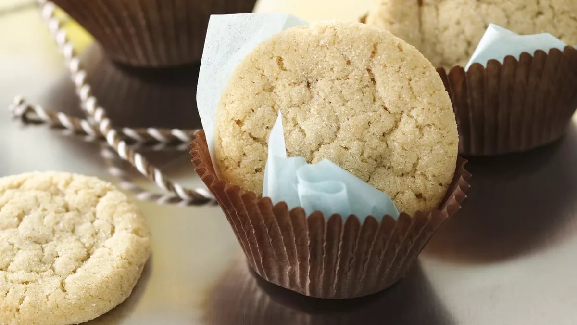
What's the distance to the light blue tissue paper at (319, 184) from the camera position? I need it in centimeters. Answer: 23.1
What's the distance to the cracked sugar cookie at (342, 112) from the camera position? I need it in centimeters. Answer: 24.0
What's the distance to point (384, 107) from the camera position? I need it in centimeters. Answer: 24.1
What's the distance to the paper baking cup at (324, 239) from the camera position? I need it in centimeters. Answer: 23.3
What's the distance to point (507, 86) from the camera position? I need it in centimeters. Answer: 28.8
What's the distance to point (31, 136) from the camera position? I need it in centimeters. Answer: 33.6
